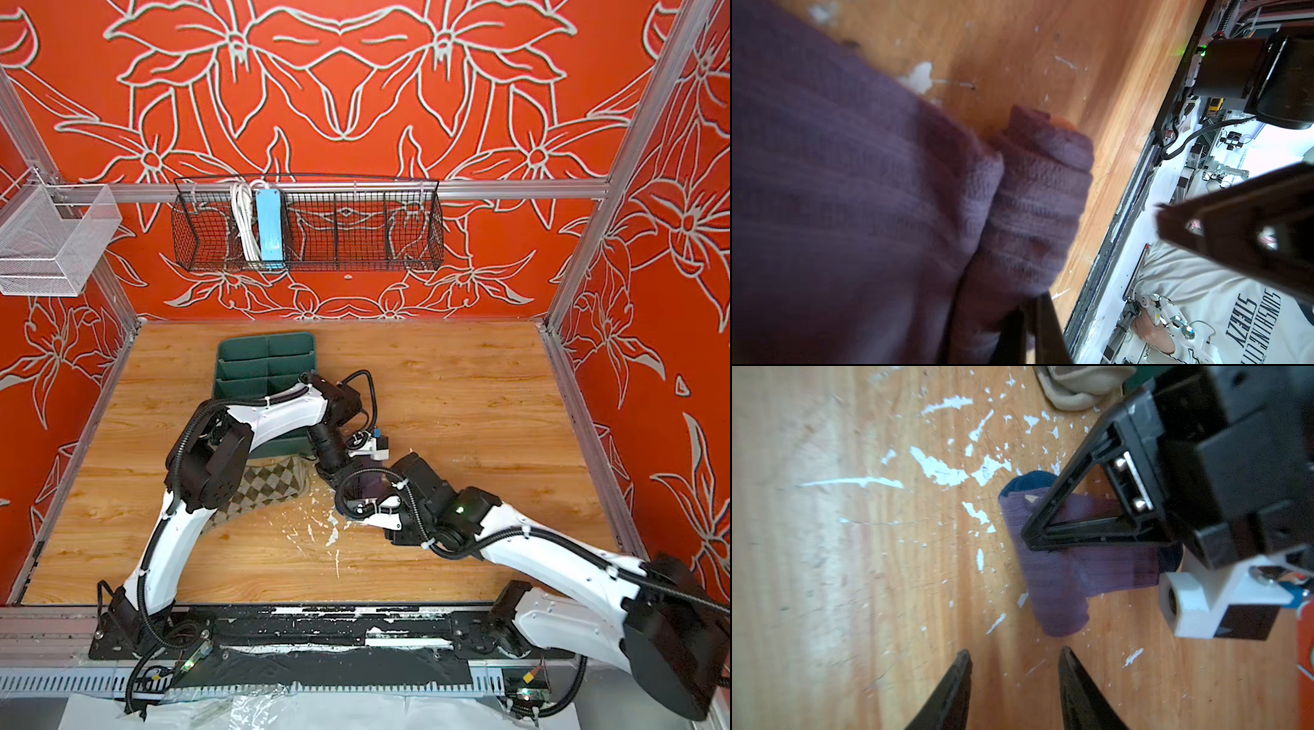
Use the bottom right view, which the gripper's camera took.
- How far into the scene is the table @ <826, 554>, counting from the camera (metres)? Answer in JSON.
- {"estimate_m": 0.118}
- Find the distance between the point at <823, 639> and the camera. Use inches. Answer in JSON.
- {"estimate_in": 4.6}
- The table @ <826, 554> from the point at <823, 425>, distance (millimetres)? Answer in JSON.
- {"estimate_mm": 71}
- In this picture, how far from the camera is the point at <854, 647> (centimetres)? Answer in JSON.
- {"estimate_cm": 12.3}
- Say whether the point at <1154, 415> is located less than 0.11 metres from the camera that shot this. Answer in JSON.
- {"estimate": true}
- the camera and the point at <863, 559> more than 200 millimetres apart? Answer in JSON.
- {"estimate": false}
